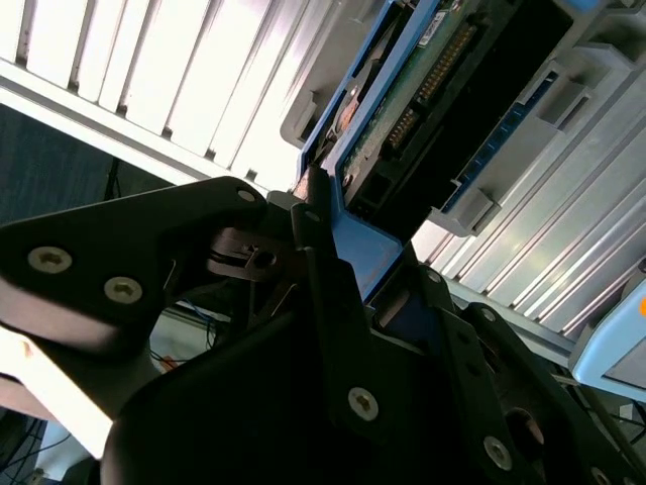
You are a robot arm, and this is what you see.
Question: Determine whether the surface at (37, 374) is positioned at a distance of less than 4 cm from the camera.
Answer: nope

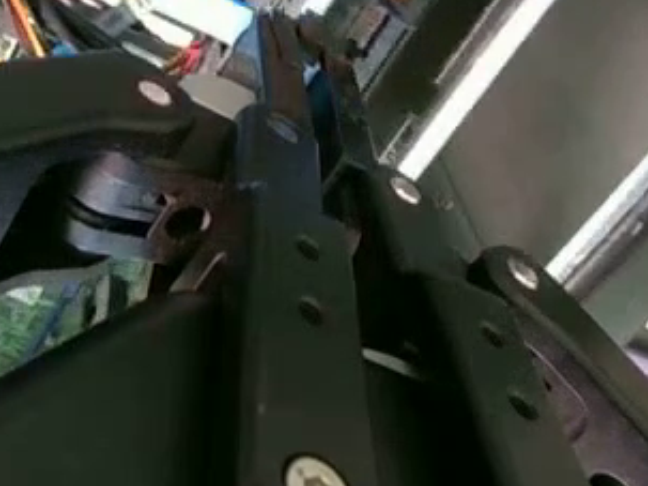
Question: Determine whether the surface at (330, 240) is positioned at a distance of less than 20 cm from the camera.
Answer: yep

